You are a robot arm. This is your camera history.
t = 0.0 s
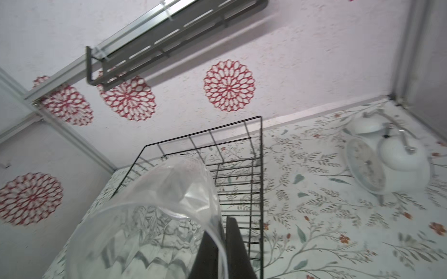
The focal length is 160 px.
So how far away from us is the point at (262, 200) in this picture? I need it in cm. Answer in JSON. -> {"estimate_cm": 27.4}
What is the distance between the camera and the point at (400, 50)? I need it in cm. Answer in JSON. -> {"estimate_cm": 41.1}
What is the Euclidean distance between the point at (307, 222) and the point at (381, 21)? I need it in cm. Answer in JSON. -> {"estimate_cm": 47.8}
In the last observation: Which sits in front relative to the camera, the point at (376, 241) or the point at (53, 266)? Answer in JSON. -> {"estimate": "point at (376, 241)"}
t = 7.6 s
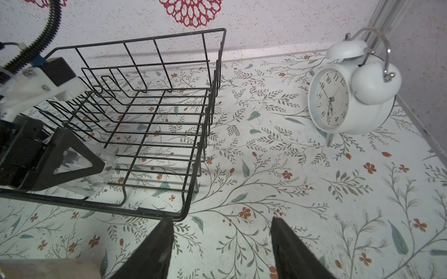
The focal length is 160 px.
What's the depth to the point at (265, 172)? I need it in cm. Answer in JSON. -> {"estimate_cm": 27.9}
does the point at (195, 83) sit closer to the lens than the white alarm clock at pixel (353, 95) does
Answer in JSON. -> {"estimate": false}
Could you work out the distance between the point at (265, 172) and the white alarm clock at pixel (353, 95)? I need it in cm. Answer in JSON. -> {"estimate_cm": 16.1}
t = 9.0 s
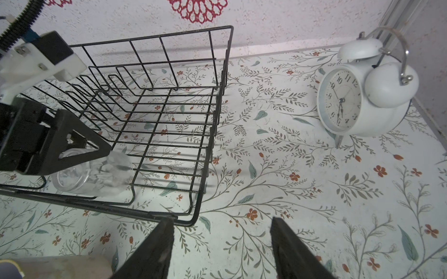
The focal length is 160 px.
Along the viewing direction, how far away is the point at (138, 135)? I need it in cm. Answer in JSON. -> {"estimate_cm": 37.0}
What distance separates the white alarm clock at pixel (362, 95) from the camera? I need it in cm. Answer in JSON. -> {"estimate_cm": 20.5}
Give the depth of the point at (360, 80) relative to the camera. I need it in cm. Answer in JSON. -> {"estimate_cm": 20.6}
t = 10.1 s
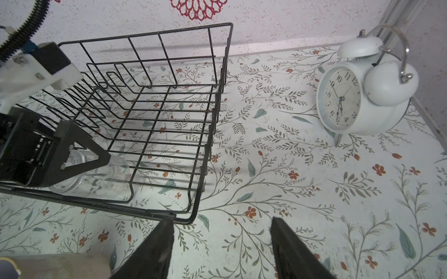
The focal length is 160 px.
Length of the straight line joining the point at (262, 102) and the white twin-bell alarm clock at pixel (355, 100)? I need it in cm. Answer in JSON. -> {"estimate_cm": 16.4}
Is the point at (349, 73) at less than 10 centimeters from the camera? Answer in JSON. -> {"estimate": false}
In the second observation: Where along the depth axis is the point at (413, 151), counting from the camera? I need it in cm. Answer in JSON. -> {"estimate_cm": 26.3}
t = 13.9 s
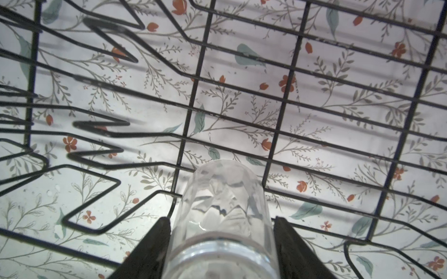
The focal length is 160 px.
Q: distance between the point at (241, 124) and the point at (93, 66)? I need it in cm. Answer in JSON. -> {"estimate_cm": 16.2}
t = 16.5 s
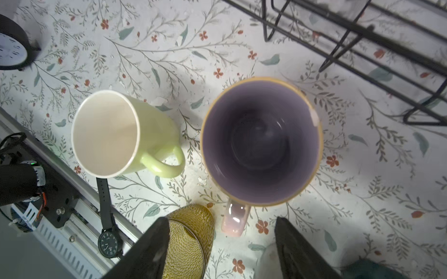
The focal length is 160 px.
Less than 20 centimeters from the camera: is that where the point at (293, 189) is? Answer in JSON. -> {"estimate": true}
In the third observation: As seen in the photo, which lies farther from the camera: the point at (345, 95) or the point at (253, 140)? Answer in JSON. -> {"estimate": "point at (253, 140)"}
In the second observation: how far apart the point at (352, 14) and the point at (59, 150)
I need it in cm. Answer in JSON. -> {"estimate_cm": 63.7}
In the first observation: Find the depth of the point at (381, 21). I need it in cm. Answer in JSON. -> {"estimate_cm": 38.2}
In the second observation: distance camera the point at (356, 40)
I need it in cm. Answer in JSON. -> {"estimate_cm": 21.9}
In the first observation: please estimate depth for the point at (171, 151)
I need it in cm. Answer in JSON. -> {"estimate_cm": 74.6}
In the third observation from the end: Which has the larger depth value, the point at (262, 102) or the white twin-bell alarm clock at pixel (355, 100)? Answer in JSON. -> {"estimate": "point at (262, 102)"}
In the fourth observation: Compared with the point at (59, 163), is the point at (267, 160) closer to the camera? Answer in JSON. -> {"estimate": false}
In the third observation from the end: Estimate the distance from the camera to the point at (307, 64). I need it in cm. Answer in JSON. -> {"estimate_cm": 39.2}
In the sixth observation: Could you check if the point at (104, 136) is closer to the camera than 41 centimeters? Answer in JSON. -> {"estimate": true}
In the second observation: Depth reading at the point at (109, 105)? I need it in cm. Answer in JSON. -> {"estimate_cm": 43.5}
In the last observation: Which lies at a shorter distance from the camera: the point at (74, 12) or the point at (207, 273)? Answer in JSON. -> {"estimate": "point at (207, 273)"}
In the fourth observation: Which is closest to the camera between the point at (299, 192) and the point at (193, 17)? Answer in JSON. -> {"estimate": "point at (299, 192)"}
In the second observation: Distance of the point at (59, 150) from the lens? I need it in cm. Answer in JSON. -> {"estimate_cm": 18.1}
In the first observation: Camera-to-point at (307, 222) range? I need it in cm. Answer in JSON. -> {"estimate_cm": 33.0}
